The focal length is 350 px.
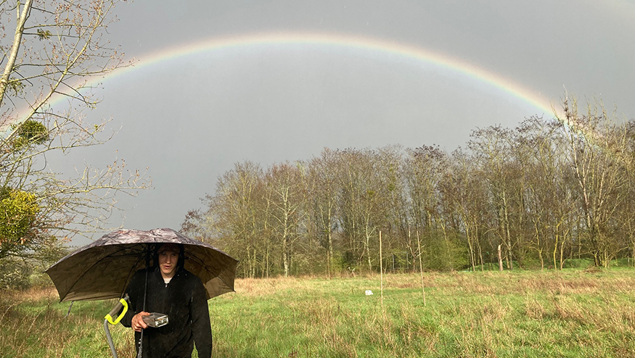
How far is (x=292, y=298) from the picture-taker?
15640 millimetres

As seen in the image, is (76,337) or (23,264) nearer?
(76,337)

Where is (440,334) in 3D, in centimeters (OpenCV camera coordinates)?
(238, 302, 671)

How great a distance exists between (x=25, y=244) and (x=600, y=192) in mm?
37484

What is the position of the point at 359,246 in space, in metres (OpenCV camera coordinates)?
(4.46, 7.22, 36.75)

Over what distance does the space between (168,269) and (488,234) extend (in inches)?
1641

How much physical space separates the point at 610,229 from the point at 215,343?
35391 mm

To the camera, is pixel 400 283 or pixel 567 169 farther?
pixel 567 169

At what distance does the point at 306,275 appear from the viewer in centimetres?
3326

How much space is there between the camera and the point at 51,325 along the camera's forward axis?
26.6 feet

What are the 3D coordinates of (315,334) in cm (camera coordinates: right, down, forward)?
(-5, 323, 717)

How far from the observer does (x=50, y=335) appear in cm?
715

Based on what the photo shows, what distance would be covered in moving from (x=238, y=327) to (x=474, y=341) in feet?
18.5

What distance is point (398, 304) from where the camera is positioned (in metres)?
11.7

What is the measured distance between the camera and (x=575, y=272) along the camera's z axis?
2234cm

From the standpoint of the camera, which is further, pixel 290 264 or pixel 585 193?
pixel 290 264

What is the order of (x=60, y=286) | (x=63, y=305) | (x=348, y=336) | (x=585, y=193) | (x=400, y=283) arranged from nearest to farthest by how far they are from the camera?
(x=60, y=286) → (x=348, y=336) → (x=63, y=305) → (x=400, y=283) → (x=585, y=193)

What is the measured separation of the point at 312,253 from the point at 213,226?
1071cm

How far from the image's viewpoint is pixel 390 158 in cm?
4091

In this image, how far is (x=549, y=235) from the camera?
109 ft

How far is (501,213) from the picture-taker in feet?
114

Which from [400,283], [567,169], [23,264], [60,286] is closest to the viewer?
[60,286]

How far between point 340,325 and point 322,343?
5.36 feet
